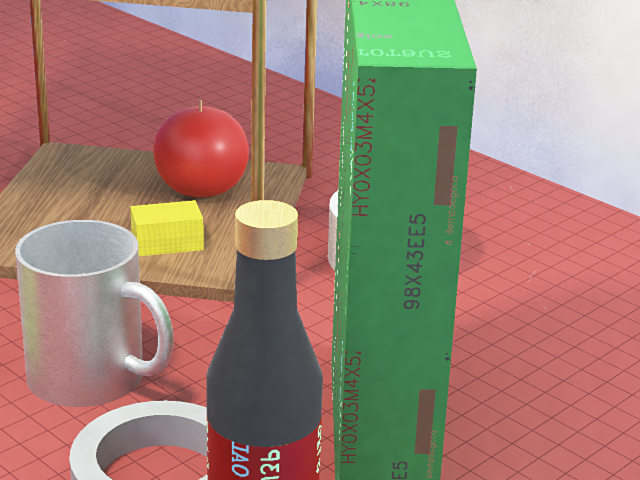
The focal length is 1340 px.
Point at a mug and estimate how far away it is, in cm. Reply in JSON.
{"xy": [86, 313], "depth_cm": 86.6}
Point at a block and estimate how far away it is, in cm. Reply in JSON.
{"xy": [167, 227], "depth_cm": 106.0}
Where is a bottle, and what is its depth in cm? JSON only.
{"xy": [264, 361], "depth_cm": 66.1}
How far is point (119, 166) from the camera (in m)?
1.215
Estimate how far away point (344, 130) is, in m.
0.809
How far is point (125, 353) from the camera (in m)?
0.898
